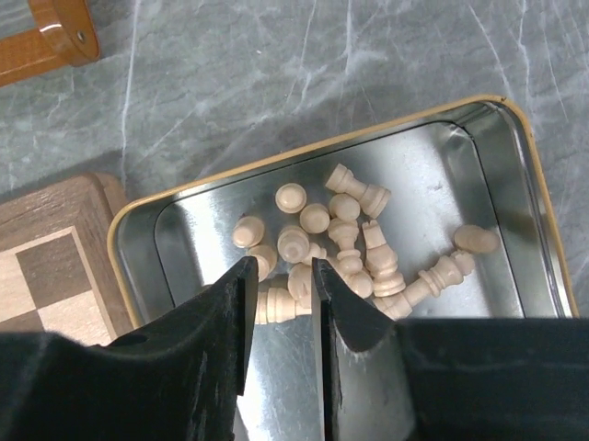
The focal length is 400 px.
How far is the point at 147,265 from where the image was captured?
0.651 feet

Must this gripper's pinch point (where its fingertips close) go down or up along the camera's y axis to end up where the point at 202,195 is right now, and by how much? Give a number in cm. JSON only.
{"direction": "up", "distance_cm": 3.2}

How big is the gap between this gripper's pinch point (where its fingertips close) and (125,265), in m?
0.071

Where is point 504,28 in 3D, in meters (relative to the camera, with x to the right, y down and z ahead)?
(0.114, -0.105, 0.214)

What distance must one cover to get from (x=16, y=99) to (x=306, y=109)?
16.2 cm

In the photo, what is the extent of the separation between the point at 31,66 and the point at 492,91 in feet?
0.782

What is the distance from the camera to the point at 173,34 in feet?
0.716

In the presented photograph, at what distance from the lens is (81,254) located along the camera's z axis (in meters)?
0.200

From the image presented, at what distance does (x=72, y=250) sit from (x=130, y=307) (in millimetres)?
58

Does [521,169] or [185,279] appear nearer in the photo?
[521,169]

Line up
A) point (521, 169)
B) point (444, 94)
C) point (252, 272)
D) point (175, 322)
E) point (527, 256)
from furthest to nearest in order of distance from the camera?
point (444, 94)
point (527, 256)
point (521, 169)
point (252, 272)
point (175, 322)

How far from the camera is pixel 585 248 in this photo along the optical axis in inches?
8.59

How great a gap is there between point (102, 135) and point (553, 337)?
9.25 inches

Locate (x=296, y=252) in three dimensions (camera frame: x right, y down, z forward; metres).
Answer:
(0.001, 0.014, 0.178)

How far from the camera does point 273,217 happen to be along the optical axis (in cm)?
21.8

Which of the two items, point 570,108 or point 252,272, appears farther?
point 570,108

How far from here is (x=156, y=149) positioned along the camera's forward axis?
0.727 ft

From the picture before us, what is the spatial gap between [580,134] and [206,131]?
0.674ft

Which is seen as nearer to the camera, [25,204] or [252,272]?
[252,272]

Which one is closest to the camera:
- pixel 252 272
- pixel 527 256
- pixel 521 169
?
pixel 252 272

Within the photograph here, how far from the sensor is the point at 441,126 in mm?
212

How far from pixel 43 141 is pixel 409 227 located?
0.684 ft

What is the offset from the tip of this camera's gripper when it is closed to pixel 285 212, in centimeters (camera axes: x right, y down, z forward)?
(-0.1, -2.2, 6.1)

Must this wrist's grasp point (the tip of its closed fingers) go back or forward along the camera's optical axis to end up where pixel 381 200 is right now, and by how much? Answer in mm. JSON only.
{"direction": "forward", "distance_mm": 48}

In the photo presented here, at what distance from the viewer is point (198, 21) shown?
217 mm

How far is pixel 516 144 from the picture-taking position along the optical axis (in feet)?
0.564

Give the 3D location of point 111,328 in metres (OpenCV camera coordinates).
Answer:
(-0.092, 0.054, 0.201)
